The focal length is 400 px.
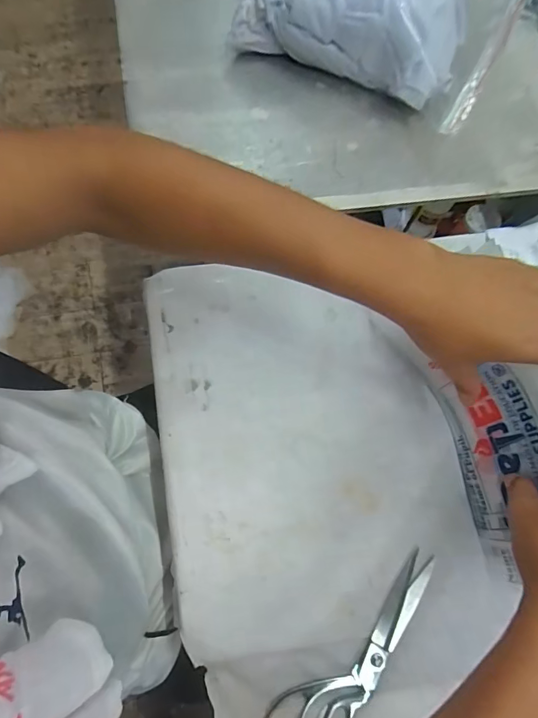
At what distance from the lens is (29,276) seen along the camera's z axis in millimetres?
1278

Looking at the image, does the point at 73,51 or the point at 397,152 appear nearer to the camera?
the point at 397,152

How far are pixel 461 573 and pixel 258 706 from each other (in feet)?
0.747

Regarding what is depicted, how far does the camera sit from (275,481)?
0.393 metres

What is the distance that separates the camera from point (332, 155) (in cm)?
51.9

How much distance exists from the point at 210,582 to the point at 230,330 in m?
0.259

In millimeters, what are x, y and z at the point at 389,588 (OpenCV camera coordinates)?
(115, 225, 372)

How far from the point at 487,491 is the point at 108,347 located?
3.590 feet

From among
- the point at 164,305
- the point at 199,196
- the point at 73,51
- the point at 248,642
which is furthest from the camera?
the point at 73,51

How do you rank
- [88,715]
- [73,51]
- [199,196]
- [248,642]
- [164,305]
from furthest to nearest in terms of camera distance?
[73,51] → [164,305] → [248,642] → [199,196] → [88,715]

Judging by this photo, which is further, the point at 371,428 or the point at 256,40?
the point at 256,40

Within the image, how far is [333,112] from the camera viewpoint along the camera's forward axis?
541 mm

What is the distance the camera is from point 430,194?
0.525m

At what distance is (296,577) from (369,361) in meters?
0.233

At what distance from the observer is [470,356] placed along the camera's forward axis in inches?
12.17

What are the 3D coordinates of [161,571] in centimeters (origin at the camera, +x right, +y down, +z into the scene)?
(-12.9, 25.5, 43.4)

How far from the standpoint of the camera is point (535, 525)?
0.904ft

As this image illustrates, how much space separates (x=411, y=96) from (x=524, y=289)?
1.141 feet

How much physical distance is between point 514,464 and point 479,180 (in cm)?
36.2

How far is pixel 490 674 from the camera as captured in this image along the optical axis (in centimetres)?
22.7

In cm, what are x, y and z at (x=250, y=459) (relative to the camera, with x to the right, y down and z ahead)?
(-2.1, 10.7, 39.8)

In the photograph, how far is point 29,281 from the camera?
127.8 cm

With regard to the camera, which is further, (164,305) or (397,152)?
(397,152)
